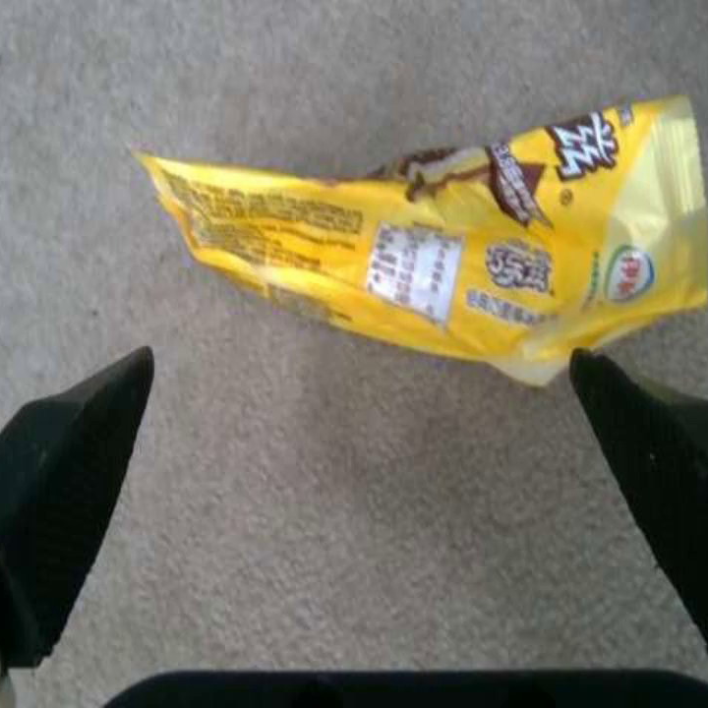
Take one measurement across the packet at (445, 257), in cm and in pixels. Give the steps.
True size ≈ 15.5 cm
Edge pixels: (234, 280), (706, 230)
Size in pixels = √((706 - 234)² + (280 - 230)²) = 475 px
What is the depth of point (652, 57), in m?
0.188
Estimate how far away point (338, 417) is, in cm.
18.8
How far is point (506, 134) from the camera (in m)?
0.197
